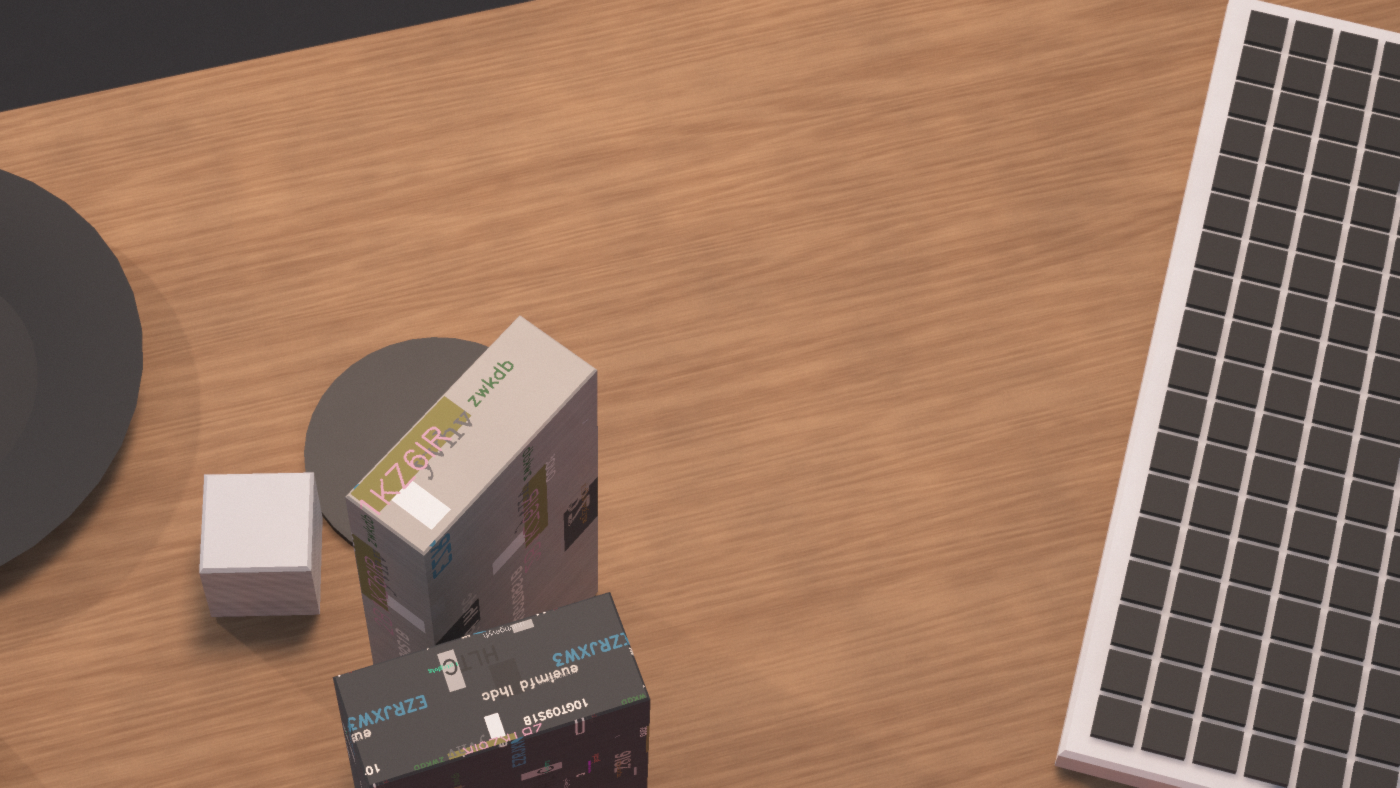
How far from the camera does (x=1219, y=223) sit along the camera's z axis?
1.174 metres

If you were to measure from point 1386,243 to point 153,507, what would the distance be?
1.632 ft

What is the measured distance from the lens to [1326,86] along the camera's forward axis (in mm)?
1211

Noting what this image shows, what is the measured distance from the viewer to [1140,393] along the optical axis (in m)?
1.140

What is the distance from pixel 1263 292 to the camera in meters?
1.158

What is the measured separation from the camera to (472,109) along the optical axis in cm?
121.0

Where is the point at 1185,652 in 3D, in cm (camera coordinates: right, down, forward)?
(17.9, 9.6, 108.1)

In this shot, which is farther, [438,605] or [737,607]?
[737,607]

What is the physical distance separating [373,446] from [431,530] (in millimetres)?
208

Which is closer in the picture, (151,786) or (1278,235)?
(151,786)

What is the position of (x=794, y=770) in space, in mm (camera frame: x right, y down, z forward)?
(35, 138, 1072)

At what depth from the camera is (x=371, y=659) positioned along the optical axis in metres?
1.089

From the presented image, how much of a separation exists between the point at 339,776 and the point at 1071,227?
0.372 m

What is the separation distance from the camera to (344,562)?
1.108 m

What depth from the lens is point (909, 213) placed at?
1.192 meters

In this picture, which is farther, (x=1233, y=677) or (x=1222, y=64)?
(x=1222, y=64)

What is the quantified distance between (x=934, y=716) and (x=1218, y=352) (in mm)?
190
